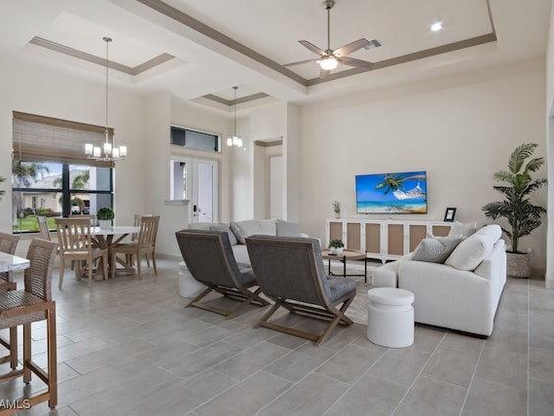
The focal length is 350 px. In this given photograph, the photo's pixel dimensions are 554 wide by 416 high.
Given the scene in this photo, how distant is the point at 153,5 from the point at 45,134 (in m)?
3.31

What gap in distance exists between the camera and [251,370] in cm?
244

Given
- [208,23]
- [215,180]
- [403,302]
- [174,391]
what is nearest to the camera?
[174,391]

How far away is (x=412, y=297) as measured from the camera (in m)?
2.91

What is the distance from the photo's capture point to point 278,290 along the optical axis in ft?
10.2

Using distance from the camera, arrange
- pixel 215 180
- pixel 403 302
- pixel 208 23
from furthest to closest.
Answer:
pixel 215 180 > pixel 208 23 > pixel 403 302

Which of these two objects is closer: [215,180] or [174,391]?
[174,391]

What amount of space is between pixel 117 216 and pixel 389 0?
604 centimetres

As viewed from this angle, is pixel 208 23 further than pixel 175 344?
Yes

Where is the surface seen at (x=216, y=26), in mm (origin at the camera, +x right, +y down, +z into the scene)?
(-856, -2566, 5021)

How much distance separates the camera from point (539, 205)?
18.1 ft

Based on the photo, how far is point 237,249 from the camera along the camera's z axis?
16.6 feet

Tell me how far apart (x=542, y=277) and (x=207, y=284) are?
494 cm

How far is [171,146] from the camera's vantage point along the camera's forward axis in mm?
7933

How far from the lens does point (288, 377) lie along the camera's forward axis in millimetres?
2352

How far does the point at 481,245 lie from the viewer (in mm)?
3046

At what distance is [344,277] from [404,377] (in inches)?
121

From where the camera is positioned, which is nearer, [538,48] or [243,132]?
[538,48]

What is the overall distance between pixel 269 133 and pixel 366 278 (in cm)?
429

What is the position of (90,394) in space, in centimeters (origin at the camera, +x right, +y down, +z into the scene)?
(-113, 112, 214)

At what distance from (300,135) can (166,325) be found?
19.0 ft

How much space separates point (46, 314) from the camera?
1973 millimetres

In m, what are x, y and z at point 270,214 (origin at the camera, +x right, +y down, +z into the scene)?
(-0.18, 0.18, 9.26)
